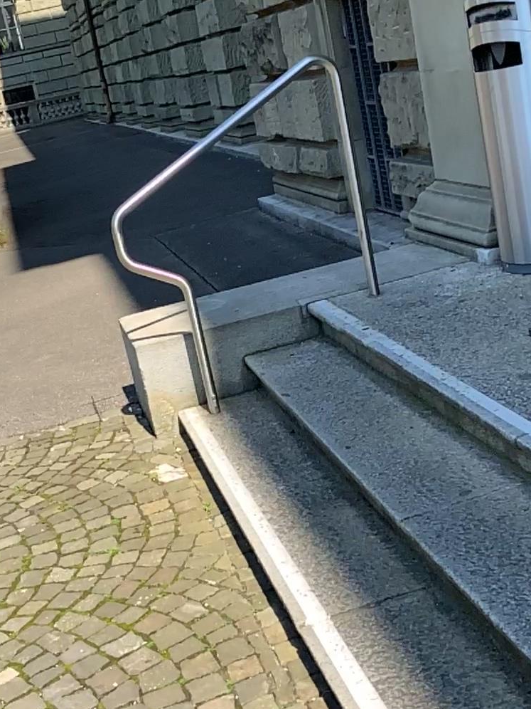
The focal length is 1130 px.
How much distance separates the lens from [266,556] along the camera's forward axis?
3.30 metres

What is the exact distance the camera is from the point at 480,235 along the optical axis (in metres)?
4.90

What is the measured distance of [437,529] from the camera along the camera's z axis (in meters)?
2.87

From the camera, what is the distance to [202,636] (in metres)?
3.06

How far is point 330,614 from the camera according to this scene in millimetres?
2806

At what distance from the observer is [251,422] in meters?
4.24

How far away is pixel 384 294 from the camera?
4560 mm

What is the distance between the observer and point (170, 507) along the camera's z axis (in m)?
3.92

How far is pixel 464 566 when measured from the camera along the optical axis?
2686mm

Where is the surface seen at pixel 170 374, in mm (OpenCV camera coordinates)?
(-395, 85, 4716)

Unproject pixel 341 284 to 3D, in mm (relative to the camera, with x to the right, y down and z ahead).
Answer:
(331, -306, 4953)
